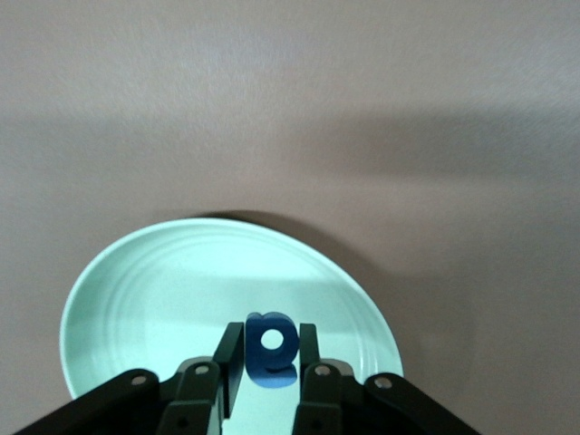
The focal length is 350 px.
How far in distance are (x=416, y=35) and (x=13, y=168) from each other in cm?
23.1

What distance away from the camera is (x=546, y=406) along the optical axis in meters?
0.206

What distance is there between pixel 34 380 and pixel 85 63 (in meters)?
0.220

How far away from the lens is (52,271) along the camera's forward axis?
0.221 meters

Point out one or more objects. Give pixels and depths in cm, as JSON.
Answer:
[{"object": "green plate", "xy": [137, 300], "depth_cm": 21.4}, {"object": "blue rounded lowercase letter", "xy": [273, 348], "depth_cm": 15.9}]

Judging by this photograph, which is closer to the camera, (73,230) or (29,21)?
(29,21)

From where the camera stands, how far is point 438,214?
18.2cm

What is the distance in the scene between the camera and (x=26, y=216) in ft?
0.696

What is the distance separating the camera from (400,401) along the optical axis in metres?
0.102

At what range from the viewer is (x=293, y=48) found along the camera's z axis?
168mm

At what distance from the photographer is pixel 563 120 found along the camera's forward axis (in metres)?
0.163

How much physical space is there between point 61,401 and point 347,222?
0.802 ft

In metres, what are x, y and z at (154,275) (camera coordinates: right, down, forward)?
(-0.082, 0.032, 0.208)

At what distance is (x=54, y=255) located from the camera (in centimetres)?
21.8

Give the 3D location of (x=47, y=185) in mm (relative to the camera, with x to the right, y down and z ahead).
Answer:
(-144, -21, 205)

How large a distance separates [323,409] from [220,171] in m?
0.132

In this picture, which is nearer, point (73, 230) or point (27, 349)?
point (73, 230)

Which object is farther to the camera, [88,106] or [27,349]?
[27,349]
